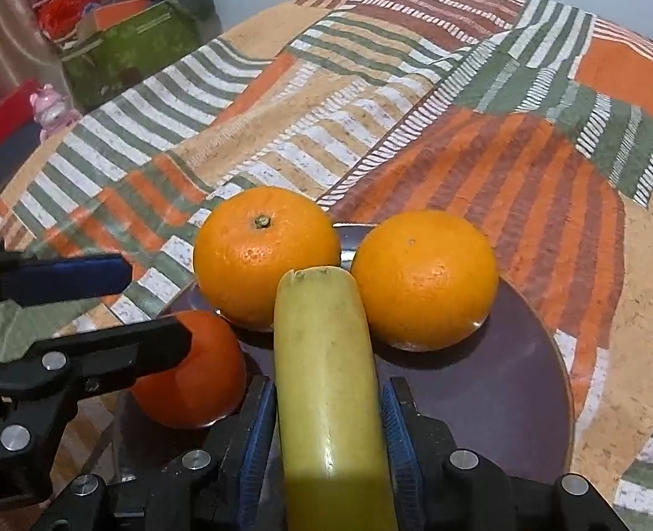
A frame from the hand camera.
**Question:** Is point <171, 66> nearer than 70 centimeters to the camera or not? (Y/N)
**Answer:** Y

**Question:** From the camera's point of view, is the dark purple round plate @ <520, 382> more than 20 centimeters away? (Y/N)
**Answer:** N

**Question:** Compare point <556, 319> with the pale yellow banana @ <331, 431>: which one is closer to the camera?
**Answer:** the pale yellow banana @ <331, 431>

